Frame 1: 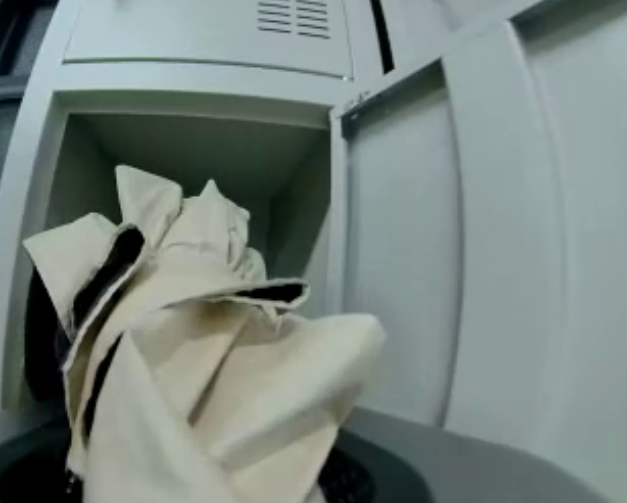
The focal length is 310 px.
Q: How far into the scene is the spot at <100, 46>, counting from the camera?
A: It's about 182 millimetres away.
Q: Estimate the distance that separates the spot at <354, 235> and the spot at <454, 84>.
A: Close to 117 millimetres.
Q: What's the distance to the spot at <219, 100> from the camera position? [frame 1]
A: I'd say 221 millimetres.
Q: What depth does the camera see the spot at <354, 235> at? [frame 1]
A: That's 235 millimetres.
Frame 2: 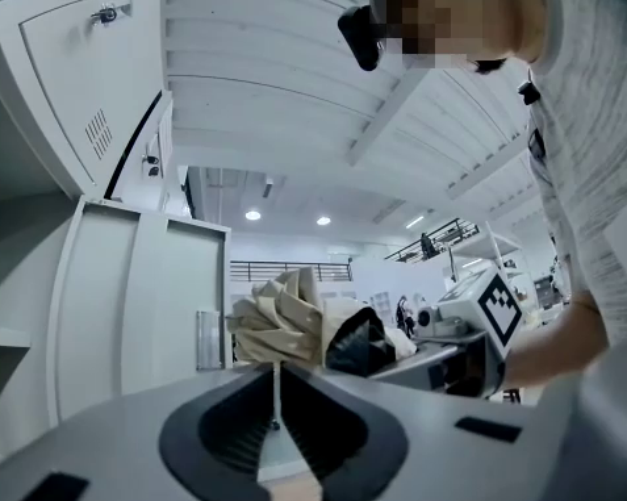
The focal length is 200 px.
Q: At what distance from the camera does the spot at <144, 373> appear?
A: It's about 158 millimetres away.
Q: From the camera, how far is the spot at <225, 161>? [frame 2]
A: The depth is 1552 millimetres.
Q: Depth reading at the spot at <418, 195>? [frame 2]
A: It's about 2462 millimetres away.
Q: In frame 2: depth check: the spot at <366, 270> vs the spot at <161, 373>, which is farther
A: It would be the spot at <366, 270>.
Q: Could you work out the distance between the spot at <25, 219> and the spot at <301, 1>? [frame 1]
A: About 310 millimetres, straight-line.
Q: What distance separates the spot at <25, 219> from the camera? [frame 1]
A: About 161 millimetres from the camera.
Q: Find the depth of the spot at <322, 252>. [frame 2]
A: About 5369 millimetres.
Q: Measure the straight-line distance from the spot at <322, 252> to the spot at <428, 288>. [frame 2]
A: approx 2883 millimetres
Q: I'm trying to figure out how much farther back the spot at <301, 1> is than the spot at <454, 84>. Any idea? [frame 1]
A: The spot at <301, 1> is 77 millimetres farther back.
